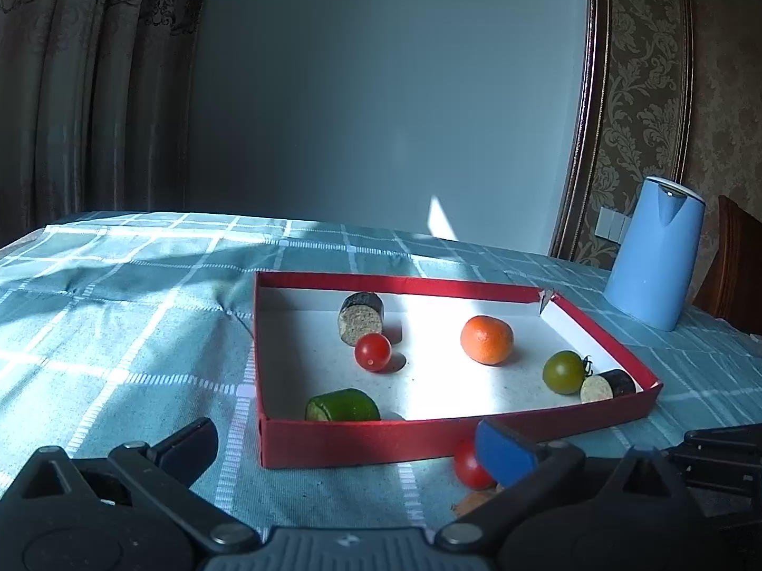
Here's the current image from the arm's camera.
**Question:** Want the green tomato at 565,371 closer to the image centre? Push it from which side, right or left? Answer in JSON.
**Answer:** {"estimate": "right"}

**Question:** After a 90-degree clockwise rotation of the image, is the green tomato at 565,371 positioned above or below the small red tomato at 372,347? Answer in JSON.
**Answer:** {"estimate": "below"}

